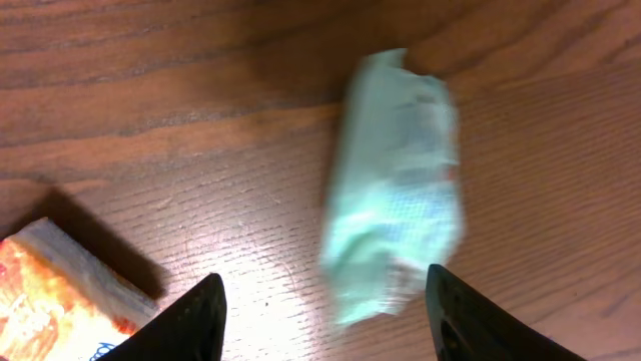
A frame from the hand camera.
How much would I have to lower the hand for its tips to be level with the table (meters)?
0.088
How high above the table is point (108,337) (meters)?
0.034
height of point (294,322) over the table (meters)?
0.000
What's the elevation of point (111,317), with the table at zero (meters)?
0.030
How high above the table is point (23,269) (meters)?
0.031
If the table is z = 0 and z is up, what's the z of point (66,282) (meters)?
0.028
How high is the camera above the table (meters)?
0.172
